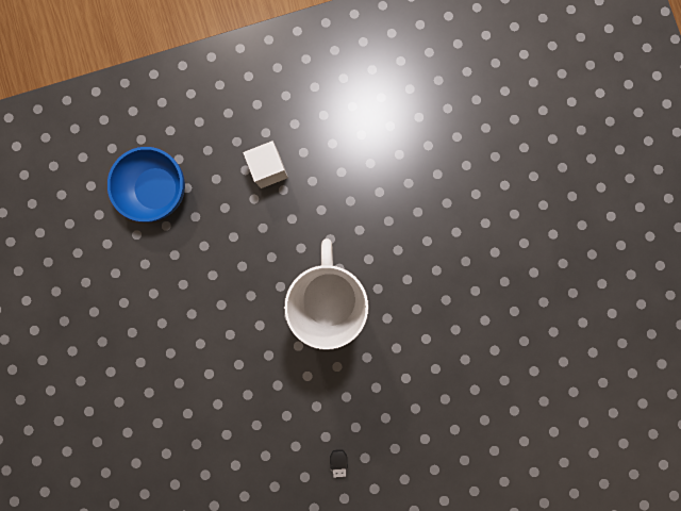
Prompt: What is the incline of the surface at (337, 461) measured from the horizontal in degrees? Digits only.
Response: 2

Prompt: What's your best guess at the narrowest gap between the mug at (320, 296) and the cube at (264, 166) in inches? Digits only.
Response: 4

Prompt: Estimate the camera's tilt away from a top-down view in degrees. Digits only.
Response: 3

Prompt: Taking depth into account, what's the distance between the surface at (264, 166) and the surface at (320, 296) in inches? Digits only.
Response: 6

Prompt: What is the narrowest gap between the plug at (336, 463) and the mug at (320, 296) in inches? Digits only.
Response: 5

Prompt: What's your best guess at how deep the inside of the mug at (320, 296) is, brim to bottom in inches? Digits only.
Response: 4

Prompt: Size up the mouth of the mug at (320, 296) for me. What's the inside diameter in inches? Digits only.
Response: 3

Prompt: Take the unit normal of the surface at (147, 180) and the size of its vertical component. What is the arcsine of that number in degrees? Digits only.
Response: 90

